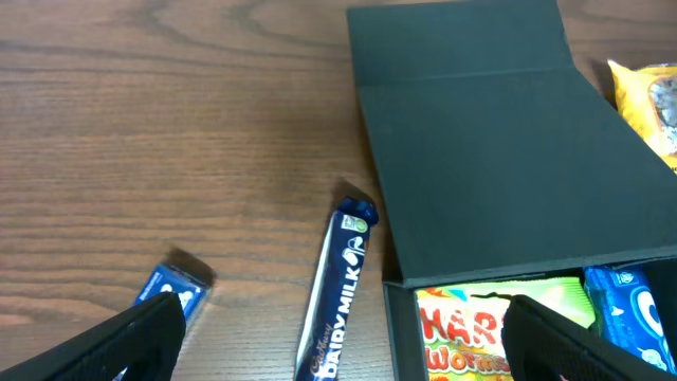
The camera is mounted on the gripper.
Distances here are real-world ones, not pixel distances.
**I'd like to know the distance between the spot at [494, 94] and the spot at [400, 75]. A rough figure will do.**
approx. 0.08 metres

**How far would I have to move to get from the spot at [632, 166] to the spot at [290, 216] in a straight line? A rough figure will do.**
approx. 0.25 metres

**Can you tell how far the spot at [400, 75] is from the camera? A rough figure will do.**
approx. 0.30 metres

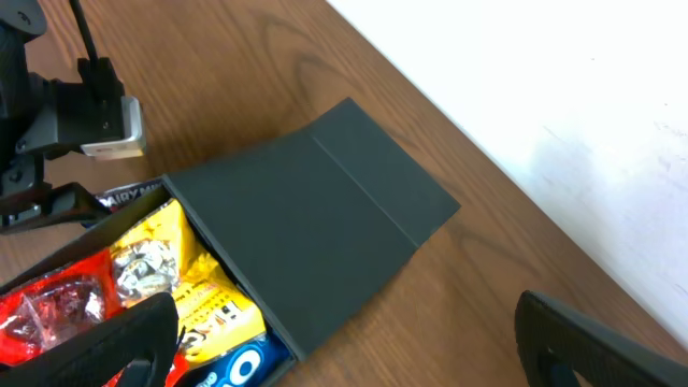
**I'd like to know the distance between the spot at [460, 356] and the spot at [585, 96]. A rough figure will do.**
approx. 0.29 metres

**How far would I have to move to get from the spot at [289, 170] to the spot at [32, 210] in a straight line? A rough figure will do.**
approx. 0.22 metres

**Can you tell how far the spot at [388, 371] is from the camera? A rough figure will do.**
approx. 0.34 metres

